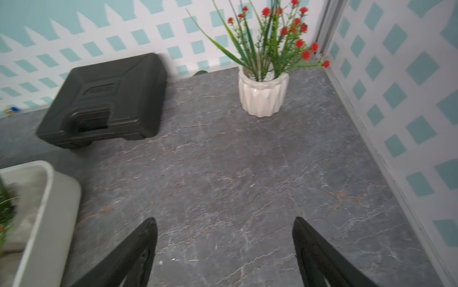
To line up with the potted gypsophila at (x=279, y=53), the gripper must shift right.
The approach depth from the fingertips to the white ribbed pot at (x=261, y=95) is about 21.1cm.
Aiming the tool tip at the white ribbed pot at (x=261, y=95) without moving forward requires 5.9cm to the right and 3.0cm up.
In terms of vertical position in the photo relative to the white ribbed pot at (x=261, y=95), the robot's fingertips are further down.
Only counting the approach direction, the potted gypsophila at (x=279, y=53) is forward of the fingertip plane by 20.3cm.
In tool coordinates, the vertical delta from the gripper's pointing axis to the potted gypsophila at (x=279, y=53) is 8.9cm up.
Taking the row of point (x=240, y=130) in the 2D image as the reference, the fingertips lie below it.
